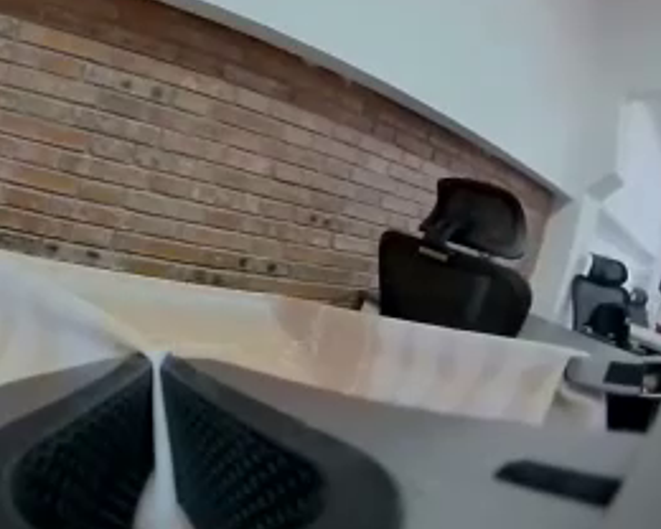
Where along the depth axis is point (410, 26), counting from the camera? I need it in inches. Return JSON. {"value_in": 46.2}
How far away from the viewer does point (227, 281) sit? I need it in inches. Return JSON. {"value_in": 45.9}
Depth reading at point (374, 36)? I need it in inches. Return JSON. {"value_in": 42.8}
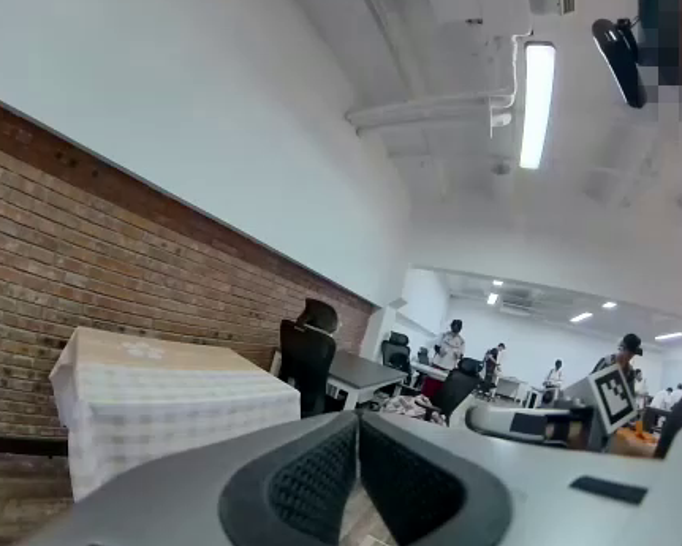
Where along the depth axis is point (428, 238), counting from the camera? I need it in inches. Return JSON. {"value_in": 127.1}
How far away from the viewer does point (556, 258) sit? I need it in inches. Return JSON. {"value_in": 90.0}
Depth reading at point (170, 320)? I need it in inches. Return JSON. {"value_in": 45.8}
